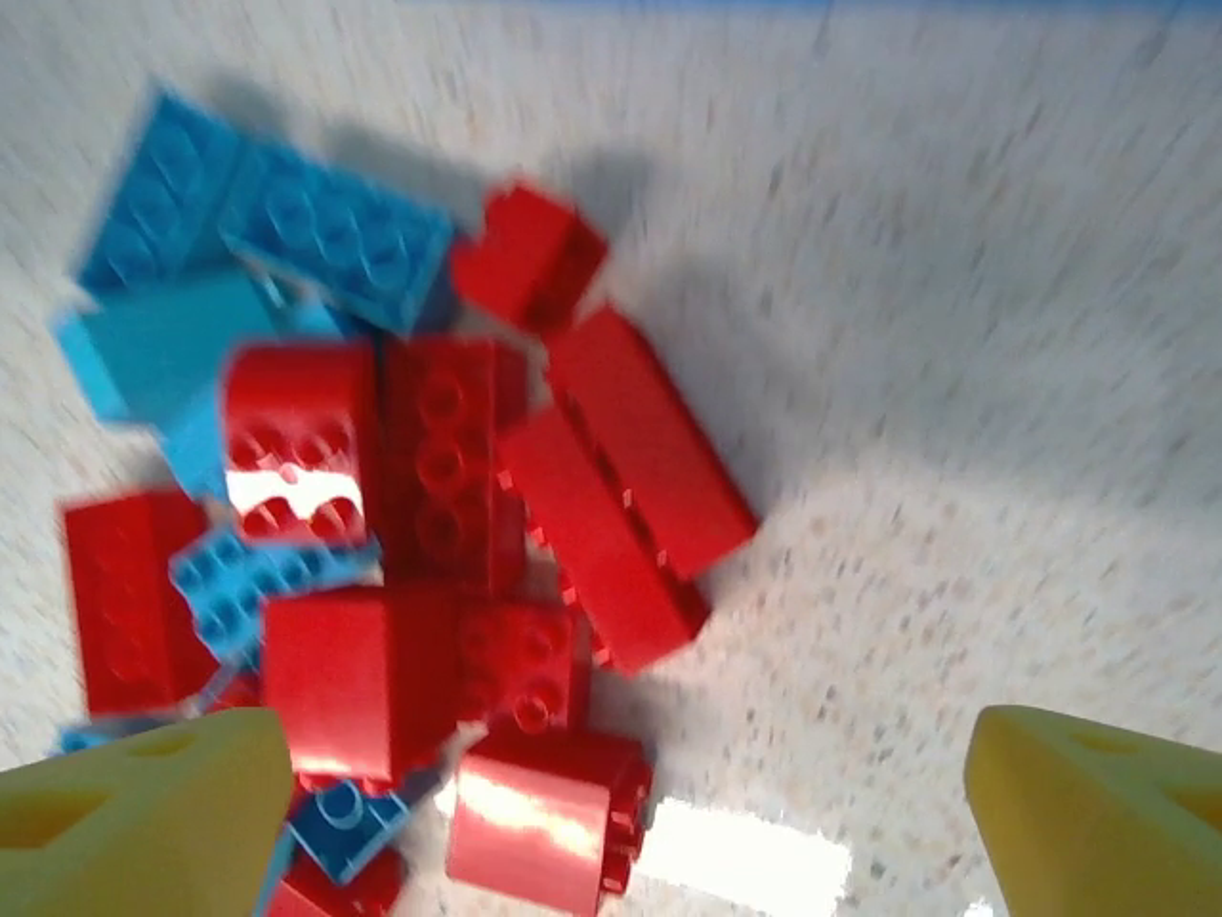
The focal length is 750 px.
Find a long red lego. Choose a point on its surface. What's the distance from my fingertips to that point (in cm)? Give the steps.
Where the fingertips would meet: pixel (625, 743), depth ≈ 9.3 cm
Long red lego: pixel (613, 386), depth ≈ 17.0 cm
Ahead = object depth - fingertip depth = 17.0 - 9.3 = 7.7 cm
Right of the fingertips ≈ -0.1 cm
Down from the fingertips ≈ -5.3 cm
Straight-line distance = √(ahead² + right² + down²) = √(7.7² + (-0.1)² + (-5.3)²) = 9.3 cm
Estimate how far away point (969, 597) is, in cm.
17.9
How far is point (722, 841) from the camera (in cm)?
19.3
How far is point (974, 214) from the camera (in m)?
0.180
